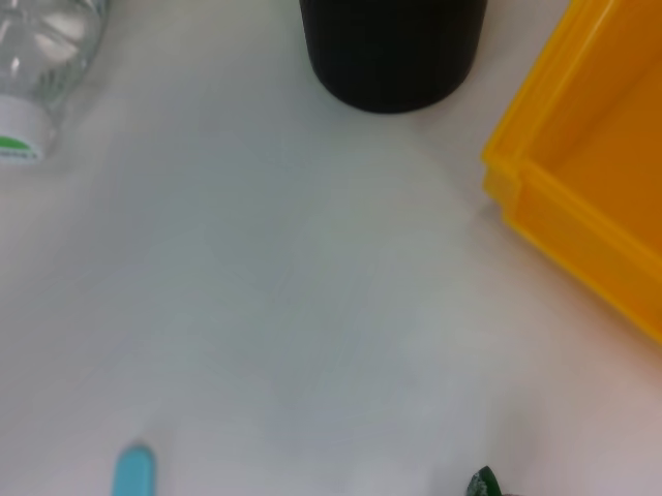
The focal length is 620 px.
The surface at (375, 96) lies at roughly 27 centimeters from the camera.
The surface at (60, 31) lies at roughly 28 centimeters from the camera.
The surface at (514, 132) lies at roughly 20 centimeters from the camera.
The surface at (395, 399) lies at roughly 24 centimeters from the camera.
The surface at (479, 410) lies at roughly 24 centimeters from the camera.
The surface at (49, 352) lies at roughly 26 centimeters from the camera.
